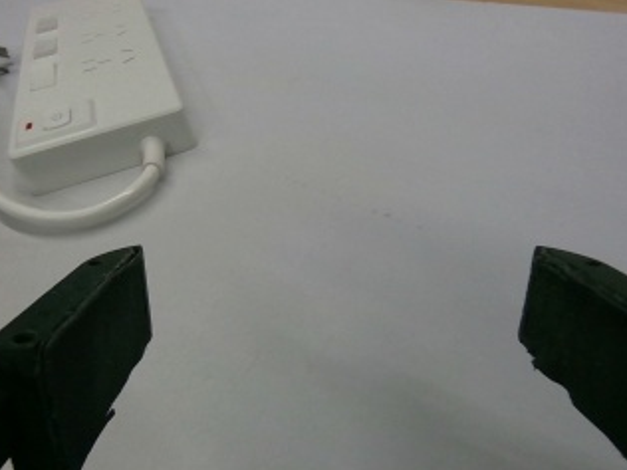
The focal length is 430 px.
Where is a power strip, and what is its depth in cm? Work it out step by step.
Position in the image: (98, 102)
Opposite edges: (13, 108), (164, 63)
Size in the image = √((164 - 13)² + (108 - 63)²) = 158 px
Real size ≈ 8.4 cm
Depth = focal length × real size / size in the image = 430 × 8.4 / 158 = 22.9 cm
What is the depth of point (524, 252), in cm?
16.3
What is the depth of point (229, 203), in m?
0.199
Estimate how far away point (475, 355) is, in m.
0.138
